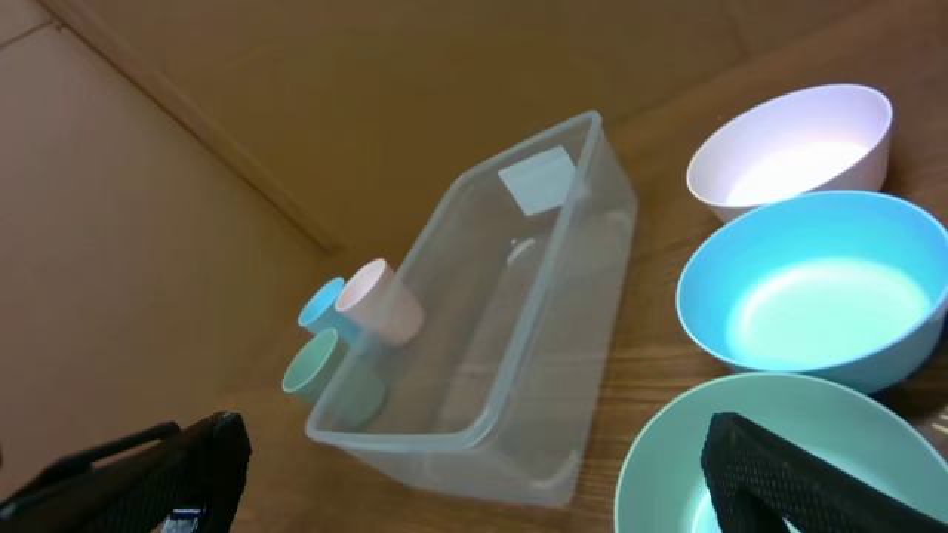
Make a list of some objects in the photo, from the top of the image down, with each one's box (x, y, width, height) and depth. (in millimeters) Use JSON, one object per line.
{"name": "clear plastic container", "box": [305, 111, 332, 395], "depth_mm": 506}
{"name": "blue plastic bowl", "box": [677, 191, 271, 203], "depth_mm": 269}
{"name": "pink plastic cup", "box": [335, 258, 89, 87], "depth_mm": 516}
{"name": "blue plastic cup", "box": [298, 277, 62, 66], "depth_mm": 567}
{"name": "green plastic cup", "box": [283, 329, 104, 97], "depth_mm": 515}
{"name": "green plastic bowl", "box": [615, 373, 333, 160], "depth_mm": 228}

